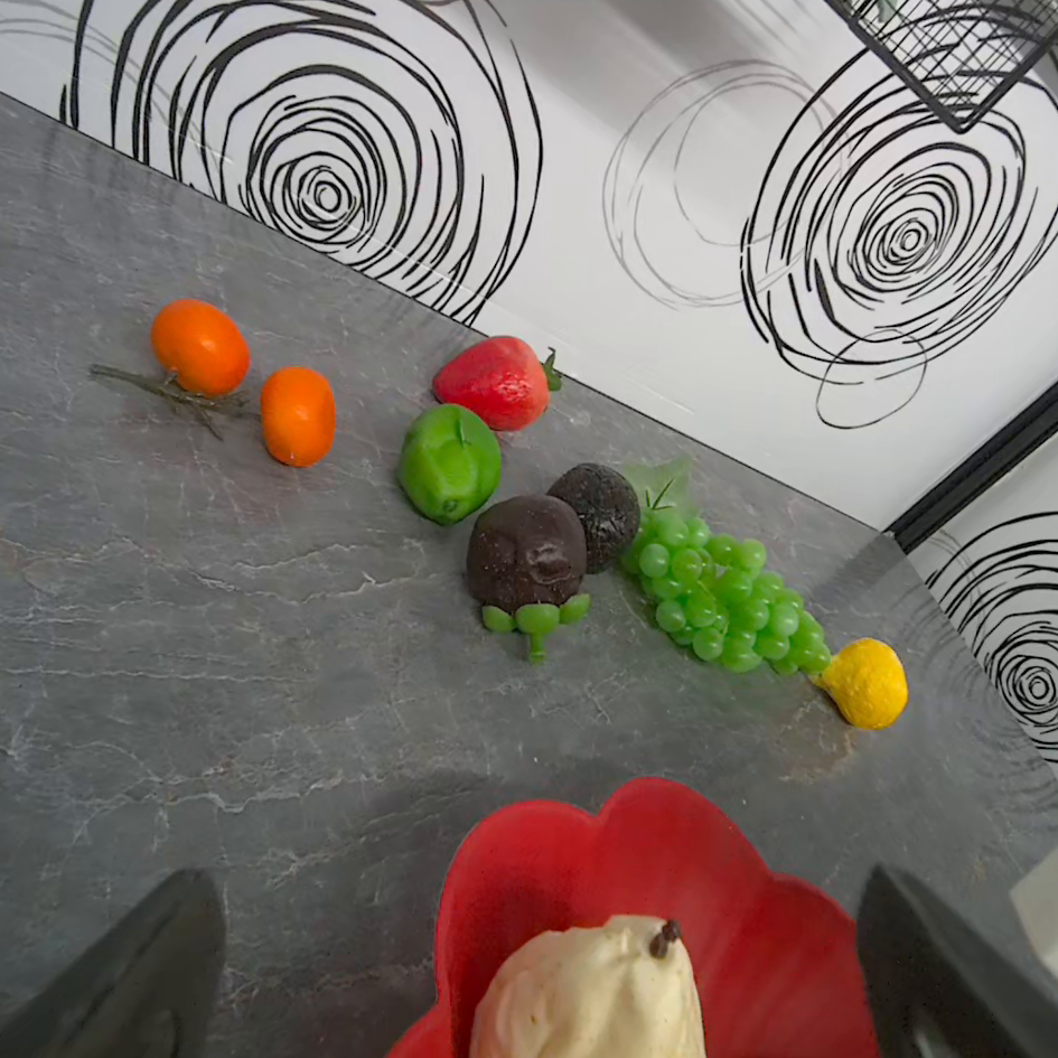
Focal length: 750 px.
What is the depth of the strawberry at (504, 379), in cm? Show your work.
Physical size: about 6.3 cm
Endpoints: (459, 356), (547, 402)
Size in pixels = sqrt((547 - 459)^2 + (402 - 356)^2) = 99 px
Distance from the camera = focal length * physical size / size in pixels = 750 * 6.3 / 99 = 47.7 cm
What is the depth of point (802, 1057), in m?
0.286
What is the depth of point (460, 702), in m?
0.329
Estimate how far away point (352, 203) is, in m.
0.557
